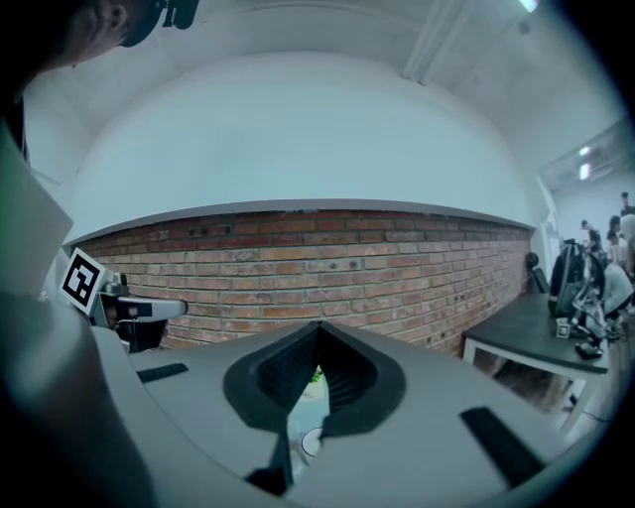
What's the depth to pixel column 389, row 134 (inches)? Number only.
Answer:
22.4
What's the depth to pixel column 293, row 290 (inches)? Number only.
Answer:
22.7
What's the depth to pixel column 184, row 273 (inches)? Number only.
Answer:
21.5
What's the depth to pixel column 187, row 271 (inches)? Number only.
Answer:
21.6
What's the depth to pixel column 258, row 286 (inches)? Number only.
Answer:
22.4
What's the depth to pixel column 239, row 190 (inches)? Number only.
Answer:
18.7
